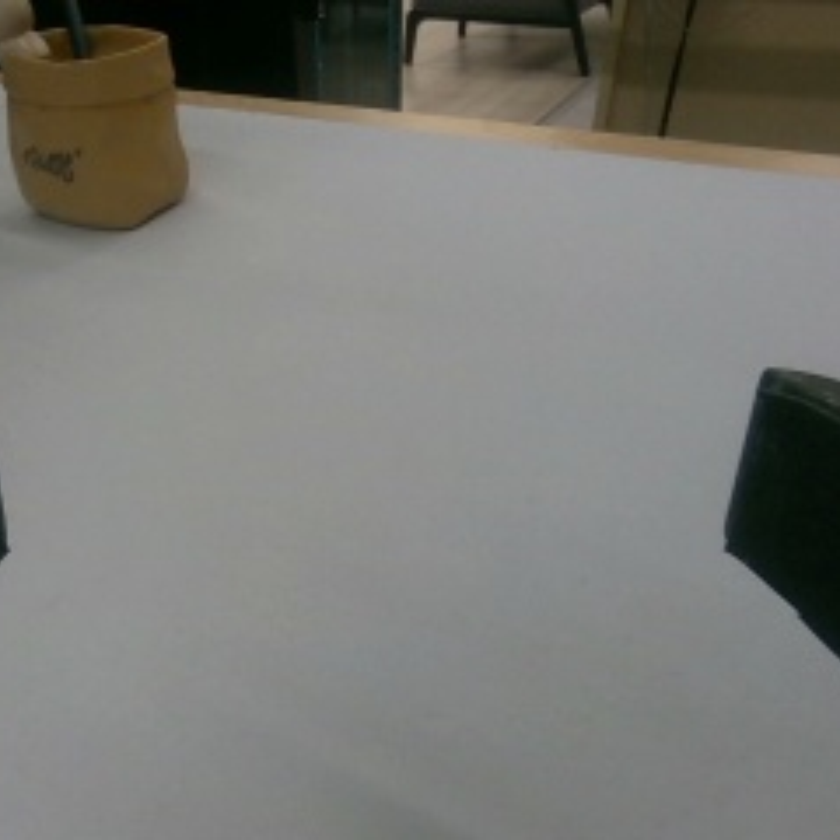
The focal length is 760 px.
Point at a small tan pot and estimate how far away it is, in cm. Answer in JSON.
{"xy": [96, 124], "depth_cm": 33.6}
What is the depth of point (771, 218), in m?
0.331
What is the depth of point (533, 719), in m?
0.155
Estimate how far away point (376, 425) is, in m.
0.236
